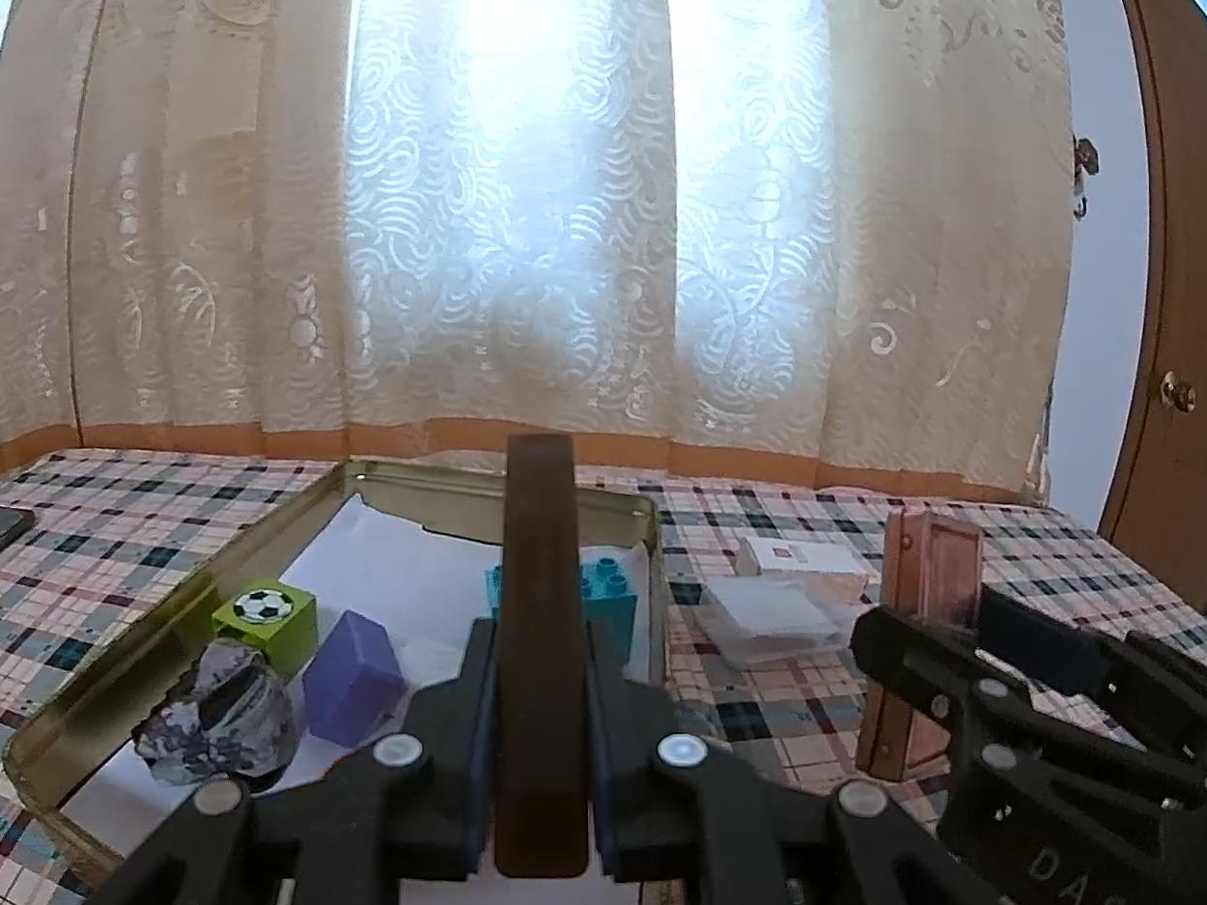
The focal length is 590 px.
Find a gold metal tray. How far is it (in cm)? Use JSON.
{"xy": [104, 687], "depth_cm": 16.4}
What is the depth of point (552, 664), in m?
0.101
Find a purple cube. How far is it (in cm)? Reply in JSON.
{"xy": [352, 687], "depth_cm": 19.2}
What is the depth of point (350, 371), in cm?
46.9
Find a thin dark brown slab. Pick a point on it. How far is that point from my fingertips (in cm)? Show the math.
Where the fingertips would meet: at (539, 643), depth ≈ 13.1 cm
Thin dark brown slab: at (541, 561), depth ≈ 11.8 cm
Ahead = object depth − fingertip depth = 11.8 − 13.1 = -1.3 cm
Right of the fingertips ≈ 0.0 cm
Down from the fingertips ≈ -2.0 cm
Straight-line distance = √(ahead² + right² + down²) = √((-1.3)² + 0.0² + (-2.0)²) = 2.4 cm
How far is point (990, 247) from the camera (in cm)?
41.1
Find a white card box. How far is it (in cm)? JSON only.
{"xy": [799, 556], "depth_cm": 34.1}
